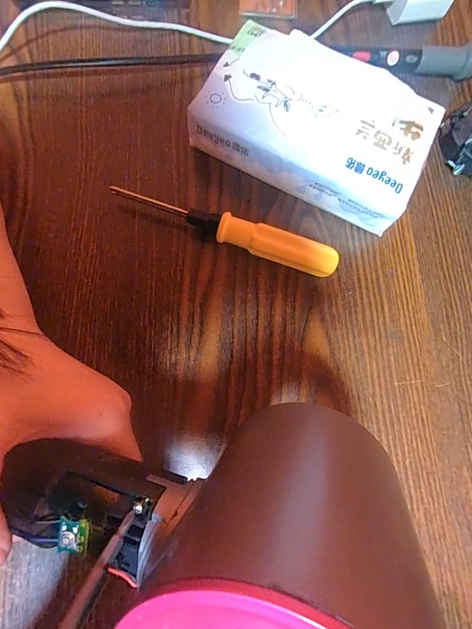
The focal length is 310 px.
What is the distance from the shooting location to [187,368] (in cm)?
20.1

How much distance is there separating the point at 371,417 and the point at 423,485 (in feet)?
0.160

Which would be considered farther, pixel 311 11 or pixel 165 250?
pixel 311 11

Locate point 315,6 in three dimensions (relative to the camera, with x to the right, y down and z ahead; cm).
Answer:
(6.7, -26.1, 26.5)

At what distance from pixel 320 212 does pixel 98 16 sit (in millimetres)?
235

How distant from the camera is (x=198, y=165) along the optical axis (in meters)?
0.228

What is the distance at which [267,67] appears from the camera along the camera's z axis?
193 millimetres

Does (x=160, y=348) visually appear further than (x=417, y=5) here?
No

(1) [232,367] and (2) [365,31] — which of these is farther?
(2) [365,31]

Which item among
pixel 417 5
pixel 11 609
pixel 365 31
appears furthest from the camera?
pixel 365 31

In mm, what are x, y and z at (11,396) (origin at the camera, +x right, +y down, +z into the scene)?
(-89, 32, 121)

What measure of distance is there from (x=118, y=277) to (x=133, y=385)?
0.073 metres

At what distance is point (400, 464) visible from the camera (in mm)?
196

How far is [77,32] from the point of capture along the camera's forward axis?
9.91 inches

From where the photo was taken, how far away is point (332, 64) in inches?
7.85

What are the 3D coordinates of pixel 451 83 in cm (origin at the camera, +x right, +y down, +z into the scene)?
(17.3, -18.6, 25.4)

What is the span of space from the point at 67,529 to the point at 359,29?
15.43 inches

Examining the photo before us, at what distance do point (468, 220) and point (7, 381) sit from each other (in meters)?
0.299

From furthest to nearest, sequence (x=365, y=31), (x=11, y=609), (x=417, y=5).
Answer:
(x=365, y=31), (x=417, y=5), (x=11, y=609)

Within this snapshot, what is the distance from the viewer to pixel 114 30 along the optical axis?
9.82 inches

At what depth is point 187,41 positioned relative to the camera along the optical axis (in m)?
0.255

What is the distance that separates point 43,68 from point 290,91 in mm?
185

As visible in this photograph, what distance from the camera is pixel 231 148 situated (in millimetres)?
207
